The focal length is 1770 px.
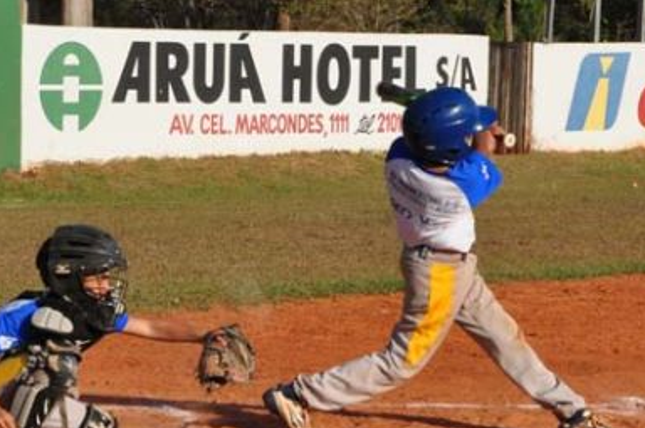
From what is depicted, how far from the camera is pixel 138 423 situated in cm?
821

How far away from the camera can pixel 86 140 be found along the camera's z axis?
2336 cm

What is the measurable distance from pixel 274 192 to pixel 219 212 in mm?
3710

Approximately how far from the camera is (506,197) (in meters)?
22.9

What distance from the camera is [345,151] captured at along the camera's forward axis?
26.3 metres

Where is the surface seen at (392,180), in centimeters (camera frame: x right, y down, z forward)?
(31, -15, 788)

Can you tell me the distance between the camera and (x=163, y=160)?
24005mm

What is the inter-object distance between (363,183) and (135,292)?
12231 millimetres

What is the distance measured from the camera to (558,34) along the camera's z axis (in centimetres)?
4663

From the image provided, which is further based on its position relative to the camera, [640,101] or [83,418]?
[640,101]

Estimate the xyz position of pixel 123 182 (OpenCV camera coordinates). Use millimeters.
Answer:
(-2543, -408, 22587)

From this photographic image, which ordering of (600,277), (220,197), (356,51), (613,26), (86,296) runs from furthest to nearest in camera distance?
(613,26)
(356,51)
(220,197)
(600,277)
(86,296)

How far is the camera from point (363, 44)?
86.9ft

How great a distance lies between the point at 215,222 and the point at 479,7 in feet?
92.2

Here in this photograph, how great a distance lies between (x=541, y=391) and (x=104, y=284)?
2.21 meters

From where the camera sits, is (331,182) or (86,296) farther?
(331,182)

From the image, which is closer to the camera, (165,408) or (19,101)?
(165,408)

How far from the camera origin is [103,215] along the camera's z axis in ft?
62.5

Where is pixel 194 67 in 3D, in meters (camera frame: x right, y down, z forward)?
(-1.78, -2.02, 24.50)

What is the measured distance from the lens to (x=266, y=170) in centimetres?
2442

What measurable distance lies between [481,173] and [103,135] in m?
16.1

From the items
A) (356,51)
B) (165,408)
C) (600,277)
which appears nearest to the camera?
(165,408)

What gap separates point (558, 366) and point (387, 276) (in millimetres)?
3799
